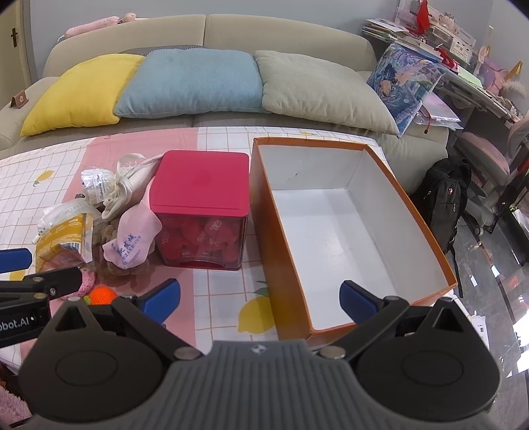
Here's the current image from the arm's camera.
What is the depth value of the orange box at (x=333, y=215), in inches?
I'd say 17.3 in.
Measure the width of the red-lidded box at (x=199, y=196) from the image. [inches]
Best guess: 4.3 in.
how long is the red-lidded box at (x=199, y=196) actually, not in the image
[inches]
6.4 in end to end.
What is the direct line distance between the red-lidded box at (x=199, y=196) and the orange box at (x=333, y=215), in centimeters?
That's roughly 26.3 cm.
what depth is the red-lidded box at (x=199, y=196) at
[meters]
About 0.272 m.
